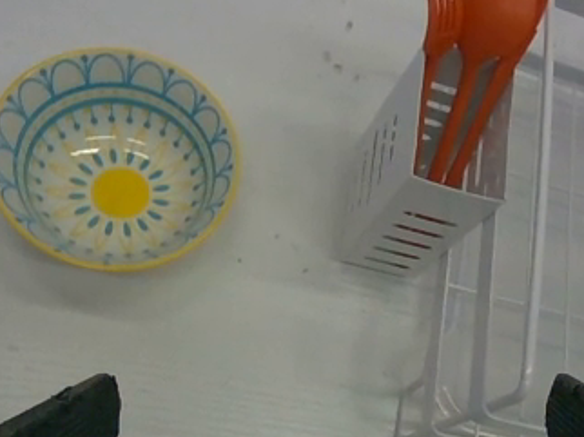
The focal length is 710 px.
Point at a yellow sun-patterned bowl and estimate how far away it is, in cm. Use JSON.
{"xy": [111, 151], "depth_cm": 38.7}
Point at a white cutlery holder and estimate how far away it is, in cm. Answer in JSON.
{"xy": [407, 218], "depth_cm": 35.4}
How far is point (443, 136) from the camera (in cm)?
34.5
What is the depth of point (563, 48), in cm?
53.5
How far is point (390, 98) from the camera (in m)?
0.380
